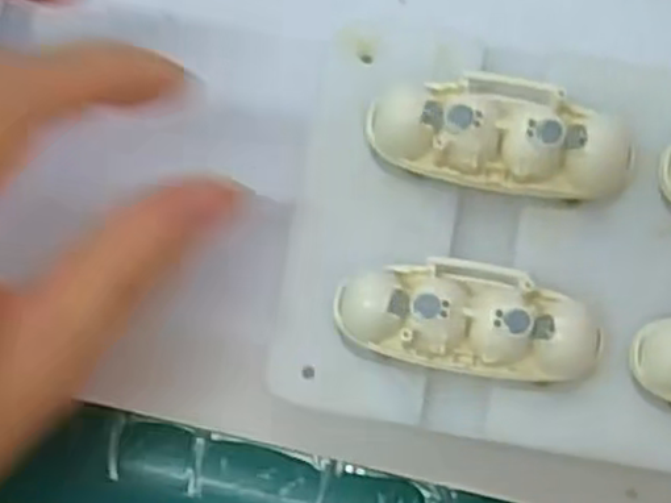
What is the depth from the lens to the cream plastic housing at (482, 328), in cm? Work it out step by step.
Edges: (336, 295), (600, 342)
Actual span parallel to the image plane ≈ 6.4 cm
Apparent span = √((600 - 336)² + (342 - 295)²) = 268 px
Focal length ≈ 930 px
Distance = focal length · actual span / apparent span = 930 · 6.4 / 268 = 22.2 cm
